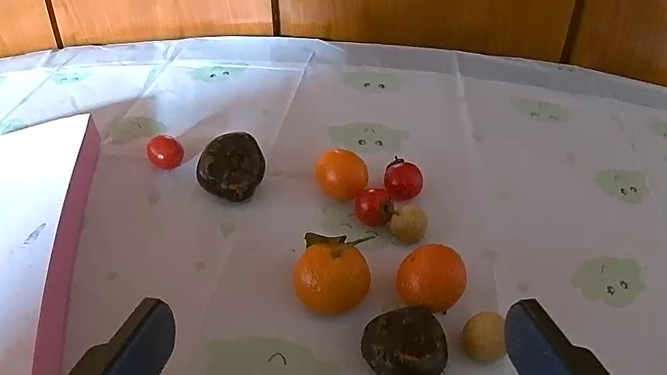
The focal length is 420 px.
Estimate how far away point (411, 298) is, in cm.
22.0
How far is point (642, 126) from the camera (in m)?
0.397
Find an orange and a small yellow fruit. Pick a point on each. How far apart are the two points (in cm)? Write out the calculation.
Orange: at (432, 276), depth: about 21.8 cm
Small yellow fruit: at (482, 338), depth: about 20.1 cm
Gap across the image: about 4.0 cm
Depth gap = 21.8 - 20.1 = 1.7 cm
Distance = sqrt(gap across the image^2 + depth gap^2) = sqrt(4.0^2 + 1.7^2) = 4.3 cm
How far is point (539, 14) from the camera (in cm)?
46.7
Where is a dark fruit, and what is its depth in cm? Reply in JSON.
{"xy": [402, 344], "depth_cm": 19.1}
